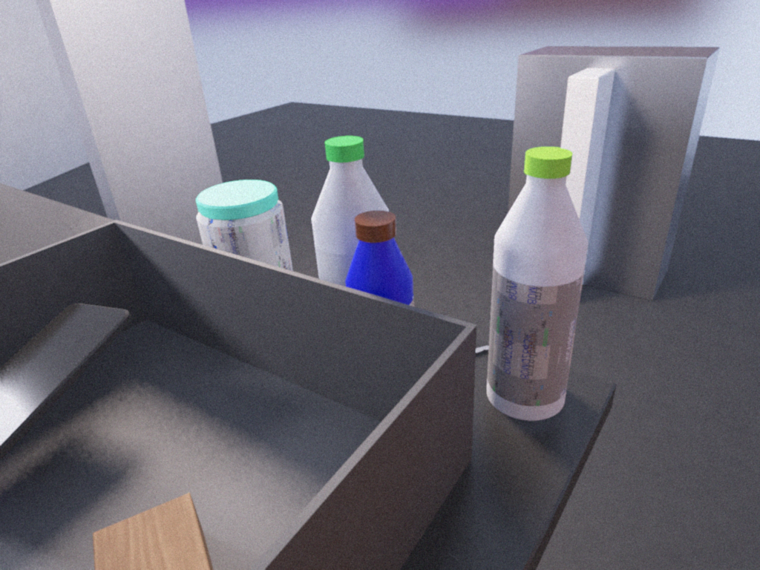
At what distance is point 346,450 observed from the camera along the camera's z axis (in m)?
0.405

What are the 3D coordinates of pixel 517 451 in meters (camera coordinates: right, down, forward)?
(0.104, 0.126, 0.399)

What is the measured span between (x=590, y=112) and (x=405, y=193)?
1.673 metres

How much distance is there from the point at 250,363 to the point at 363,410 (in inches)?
5.24

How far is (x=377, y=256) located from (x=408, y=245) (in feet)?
7.456

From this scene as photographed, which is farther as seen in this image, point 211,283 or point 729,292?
point 729,292

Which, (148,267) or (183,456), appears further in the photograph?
(148,267)

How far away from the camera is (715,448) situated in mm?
1417

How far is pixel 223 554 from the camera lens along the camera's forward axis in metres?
0.336

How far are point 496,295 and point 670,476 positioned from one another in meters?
1.250

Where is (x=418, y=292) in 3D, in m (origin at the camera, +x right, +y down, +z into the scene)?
(0.161, 0.033, 2.227)

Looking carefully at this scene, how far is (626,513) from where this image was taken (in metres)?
1.262

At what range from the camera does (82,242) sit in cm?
51.2

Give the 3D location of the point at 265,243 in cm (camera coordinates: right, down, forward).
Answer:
(-11.6, -4.2, 53.3)

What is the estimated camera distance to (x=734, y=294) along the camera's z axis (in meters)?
2.075

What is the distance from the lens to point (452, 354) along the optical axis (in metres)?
0.313

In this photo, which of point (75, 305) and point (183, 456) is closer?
point (183, 456)

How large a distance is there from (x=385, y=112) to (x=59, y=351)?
5.408m

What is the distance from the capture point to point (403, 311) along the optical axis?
0.361 meters

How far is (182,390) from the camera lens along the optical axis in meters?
0.480

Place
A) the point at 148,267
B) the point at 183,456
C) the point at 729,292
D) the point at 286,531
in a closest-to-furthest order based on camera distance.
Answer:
the point at 286,531 < the point at 183,456 < the point at 148,267 < the point at 729,292

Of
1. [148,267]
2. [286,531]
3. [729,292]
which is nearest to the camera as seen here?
[286,531]

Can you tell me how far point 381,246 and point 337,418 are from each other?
0.154 m
